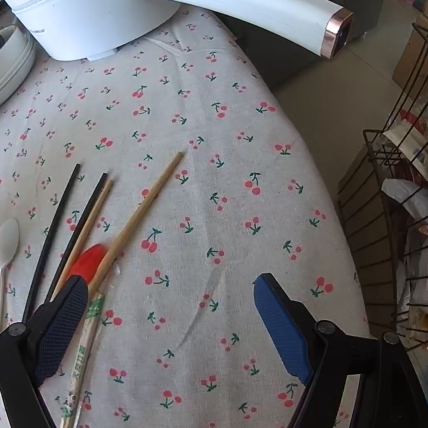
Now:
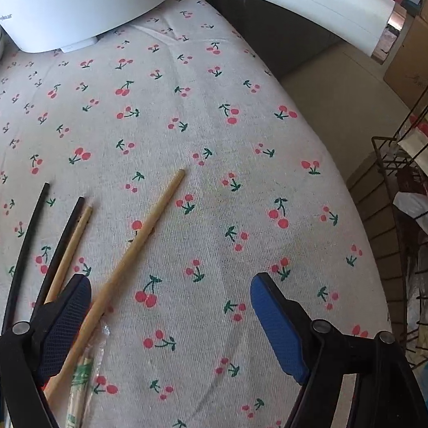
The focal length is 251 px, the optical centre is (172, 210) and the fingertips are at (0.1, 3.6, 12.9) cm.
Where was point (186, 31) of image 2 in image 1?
[190, 42]
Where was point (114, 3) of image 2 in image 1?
[128, 20]
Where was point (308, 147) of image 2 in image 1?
[282, 134]
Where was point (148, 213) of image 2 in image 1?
[154, 184]
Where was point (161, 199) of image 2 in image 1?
[164, 173]
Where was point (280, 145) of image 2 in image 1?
[258, 132]
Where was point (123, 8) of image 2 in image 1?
[137, 24]
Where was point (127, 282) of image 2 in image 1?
[135, 234]
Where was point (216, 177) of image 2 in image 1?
[205, 157]
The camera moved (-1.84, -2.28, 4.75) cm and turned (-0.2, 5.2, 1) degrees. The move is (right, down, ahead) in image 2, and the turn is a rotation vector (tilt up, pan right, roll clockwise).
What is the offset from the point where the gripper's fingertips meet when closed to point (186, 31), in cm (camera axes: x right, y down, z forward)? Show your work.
In image 1: (190, 42)
Lens distortion: large, but it mostly cancels out here
Without the rotation = (190, 42) rotated by (0.2, -5.2, -1) degrees = (164, 41)
Shift in x = 164 − 186 = -22 px
Pixels from centre = 164 − 172 = -8 px
Depth = (focal length × move right − pixels from centre × move ahead) / shift = (251 × (-1.84) − (-8) × 4.75) / (-22) = (-461.84 − (-38)) / (-22) = -423.84 / (-22) = 19.3 cm
Right of the camera ≈ 1.4 cm
Down from the camera ≈ -17.0 cm
Offset = (right, down, depth) − fingertips = (1.4, -17.0, 19.3) − (0.1, 3.6, 12.9) = (1.3, -20.6, 6.4) cm
Would closing now pinch that exact spot? no
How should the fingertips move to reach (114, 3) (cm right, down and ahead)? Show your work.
In image 1: (128, 20)
Lens distortion: too large to triangulate
Depth ≈ 17.0 cm
Right of the camera ≈ -5.4 cm
Down from the camera ≈ -19.3 cm
Offset = (right, down, depth) − fingertips = (-5.4, -19.3, 17.0) − (0.1, 3.6, 12.9) = (-5.5, -22.9, 4.1) cm
Would closing now pinch that exact spot? no
